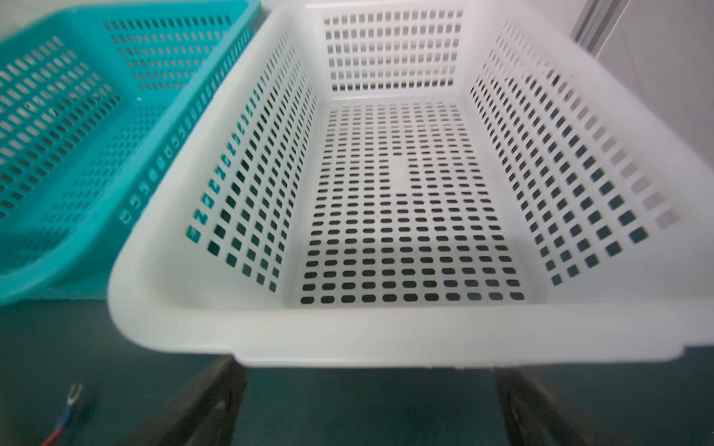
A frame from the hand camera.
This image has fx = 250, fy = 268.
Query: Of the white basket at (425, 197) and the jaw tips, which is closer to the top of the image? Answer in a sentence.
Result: The white basket at (425, 197) is nearer the top of the image than the jaw tips.
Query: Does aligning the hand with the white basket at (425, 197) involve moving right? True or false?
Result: true
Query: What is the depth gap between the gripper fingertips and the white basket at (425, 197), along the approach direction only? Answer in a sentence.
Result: The axial distance from the jaws to the white basket at (425, 197) is 16.4 cm.
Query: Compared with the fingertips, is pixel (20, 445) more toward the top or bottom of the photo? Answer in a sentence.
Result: Pixel (20, 445) is nearer the bottom of the photo than the fingertips.
